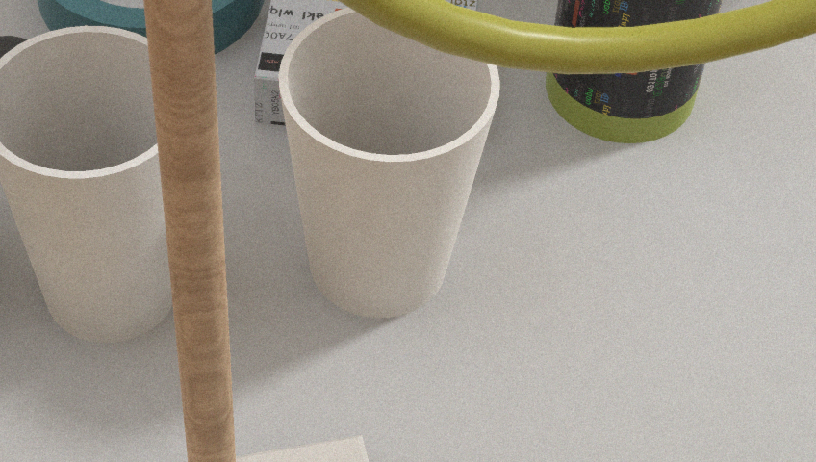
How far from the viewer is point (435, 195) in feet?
1.837

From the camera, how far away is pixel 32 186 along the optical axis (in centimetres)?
52.9

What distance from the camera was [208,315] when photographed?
1.401ft

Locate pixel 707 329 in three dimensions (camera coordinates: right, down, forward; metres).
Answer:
(0.113, 0.037, 0.626)

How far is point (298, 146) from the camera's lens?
55.6 cm

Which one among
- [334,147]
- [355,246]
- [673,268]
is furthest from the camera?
[673,268]

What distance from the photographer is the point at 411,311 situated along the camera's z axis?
24.53 inches

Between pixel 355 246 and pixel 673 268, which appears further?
pixel 673 268

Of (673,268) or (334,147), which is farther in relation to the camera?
(673,268)

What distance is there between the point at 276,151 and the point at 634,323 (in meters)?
0.161

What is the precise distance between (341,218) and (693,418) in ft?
0.488

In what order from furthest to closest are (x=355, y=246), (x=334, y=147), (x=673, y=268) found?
(x=673, y=268) > (x=355, y=246) > (x=334, y=147)

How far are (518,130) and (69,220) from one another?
0.710 ft

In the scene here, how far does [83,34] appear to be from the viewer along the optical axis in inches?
22.14

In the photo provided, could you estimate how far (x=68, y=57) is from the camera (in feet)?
1.863

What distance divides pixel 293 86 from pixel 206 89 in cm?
20.6

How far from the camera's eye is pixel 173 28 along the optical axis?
0.347m

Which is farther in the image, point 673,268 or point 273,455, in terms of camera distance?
point 673,268

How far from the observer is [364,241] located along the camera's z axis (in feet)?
1.894

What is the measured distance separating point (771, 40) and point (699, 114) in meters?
0.302

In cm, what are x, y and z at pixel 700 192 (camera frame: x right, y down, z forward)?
(11.8, -1.6, 66.9)

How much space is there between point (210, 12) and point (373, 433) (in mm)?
267

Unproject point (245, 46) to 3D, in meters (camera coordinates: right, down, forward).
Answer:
(-0.069, -0.079, 0.708)
